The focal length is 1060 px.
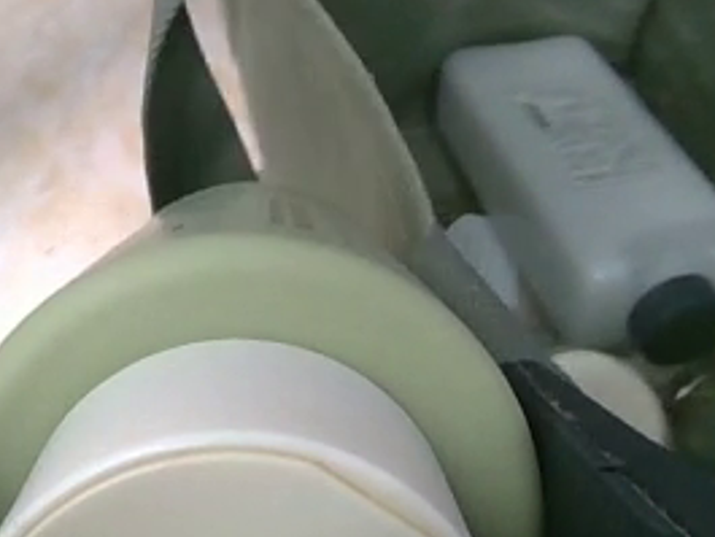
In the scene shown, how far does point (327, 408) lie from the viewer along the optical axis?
0.322ft

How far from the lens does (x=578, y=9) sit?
47.7 cm

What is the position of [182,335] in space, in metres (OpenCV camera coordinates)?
(-0.019, 0.007, 0.114)

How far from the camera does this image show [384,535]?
0.293ft

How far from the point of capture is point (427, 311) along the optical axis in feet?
0.39

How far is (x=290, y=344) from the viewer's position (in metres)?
0.12

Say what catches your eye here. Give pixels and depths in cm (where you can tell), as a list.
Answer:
- white bottle [592, 187]: 42.5 cm
- handle strap [281, 93]

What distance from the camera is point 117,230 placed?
53.2cm

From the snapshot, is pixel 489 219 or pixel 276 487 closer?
pixel 276 487

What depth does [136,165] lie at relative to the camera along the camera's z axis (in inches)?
21.41

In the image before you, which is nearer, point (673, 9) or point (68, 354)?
point (68, 354)

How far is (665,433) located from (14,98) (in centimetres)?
38.6

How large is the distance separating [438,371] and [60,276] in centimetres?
43.6

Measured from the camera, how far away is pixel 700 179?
16.93 inches

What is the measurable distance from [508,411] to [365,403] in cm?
2.1

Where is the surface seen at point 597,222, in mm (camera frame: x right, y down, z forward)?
(91, -18, 411)

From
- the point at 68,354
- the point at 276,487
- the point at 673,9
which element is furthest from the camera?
the point at 673,9

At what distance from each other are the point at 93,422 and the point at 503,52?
0.41 meters
